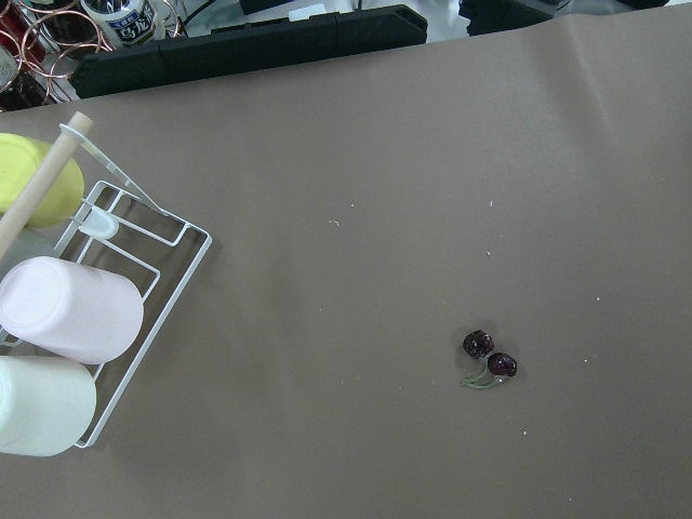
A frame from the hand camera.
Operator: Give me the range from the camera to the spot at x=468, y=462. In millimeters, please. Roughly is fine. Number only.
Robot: 469
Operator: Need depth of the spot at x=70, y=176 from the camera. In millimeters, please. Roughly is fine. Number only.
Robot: 422
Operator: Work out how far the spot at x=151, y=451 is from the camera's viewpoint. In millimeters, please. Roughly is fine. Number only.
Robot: 464
